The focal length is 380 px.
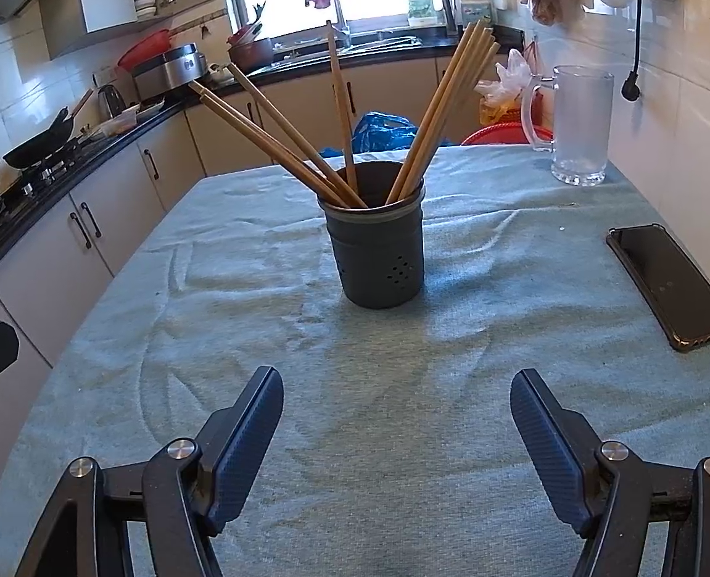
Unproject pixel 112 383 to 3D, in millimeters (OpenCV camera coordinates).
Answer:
(-238, 93, 307)

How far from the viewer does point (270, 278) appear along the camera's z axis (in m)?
0.38

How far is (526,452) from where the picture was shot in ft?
0.66

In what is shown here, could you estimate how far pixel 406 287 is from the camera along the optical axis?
31.4 centimetres

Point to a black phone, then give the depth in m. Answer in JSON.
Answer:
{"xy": [672, 284], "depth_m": 0.256}

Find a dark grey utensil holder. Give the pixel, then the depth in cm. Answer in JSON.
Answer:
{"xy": [382, 250], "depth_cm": 28.2}

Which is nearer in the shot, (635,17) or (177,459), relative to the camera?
(177,459)

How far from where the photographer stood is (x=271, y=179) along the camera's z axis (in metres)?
0.58

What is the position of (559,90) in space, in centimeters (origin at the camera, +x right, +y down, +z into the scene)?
(24.9, -24.7, 37.5)

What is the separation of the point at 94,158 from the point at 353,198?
1.16 m

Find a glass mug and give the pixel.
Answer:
(579, 124)

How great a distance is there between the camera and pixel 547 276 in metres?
0.31

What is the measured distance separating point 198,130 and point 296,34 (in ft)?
2.59

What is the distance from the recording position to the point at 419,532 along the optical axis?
0.18 m

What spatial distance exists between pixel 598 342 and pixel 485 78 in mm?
1305

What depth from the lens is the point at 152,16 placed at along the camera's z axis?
1.45 metres

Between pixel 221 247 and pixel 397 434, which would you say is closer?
pixel 397 434

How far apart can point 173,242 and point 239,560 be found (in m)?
0.43

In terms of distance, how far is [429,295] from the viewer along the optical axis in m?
0.33

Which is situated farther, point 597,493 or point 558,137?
point 558,137
